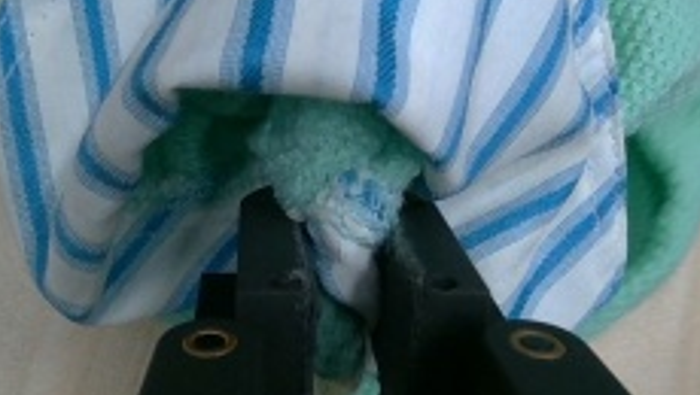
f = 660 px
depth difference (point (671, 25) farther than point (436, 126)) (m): 0.024
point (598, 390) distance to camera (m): 0.066
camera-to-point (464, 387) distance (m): 0.077
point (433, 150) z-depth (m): 0.084
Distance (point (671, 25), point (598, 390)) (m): 0.064
